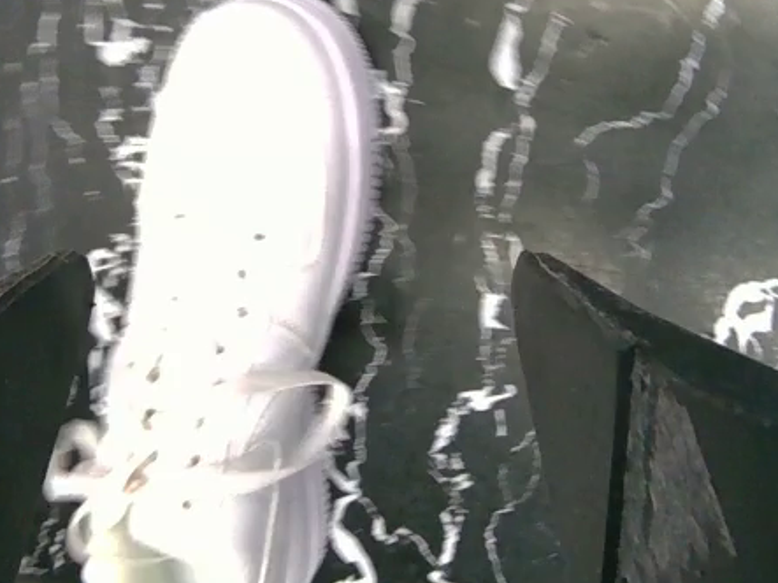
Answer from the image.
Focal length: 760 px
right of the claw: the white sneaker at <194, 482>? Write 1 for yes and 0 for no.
0
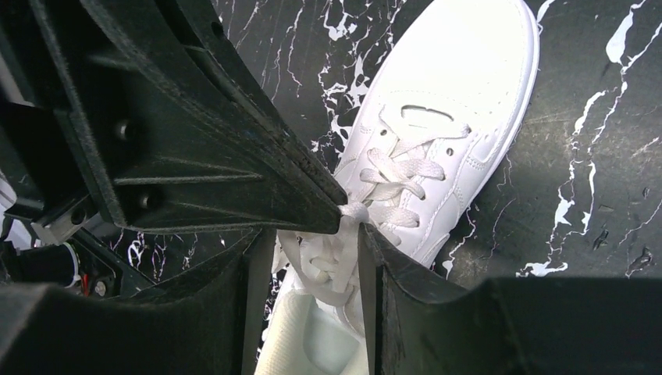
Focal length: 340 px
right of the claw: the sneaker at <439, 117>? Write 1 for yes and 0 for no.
1
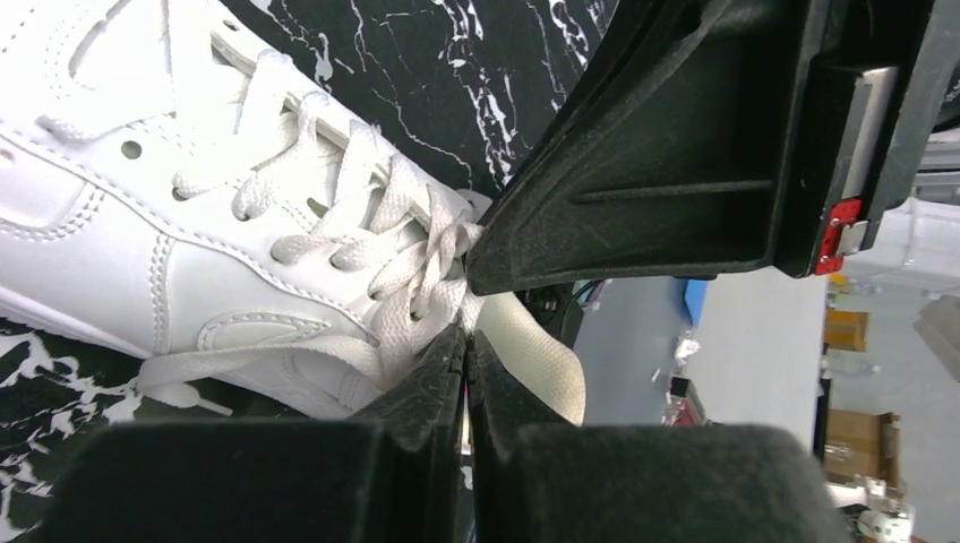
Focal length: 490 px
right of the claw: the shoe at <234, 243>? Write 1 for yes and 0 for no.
0
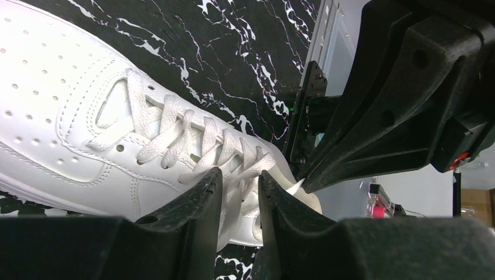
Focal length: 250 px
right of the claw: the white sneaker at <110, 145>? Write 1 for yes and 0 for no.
0
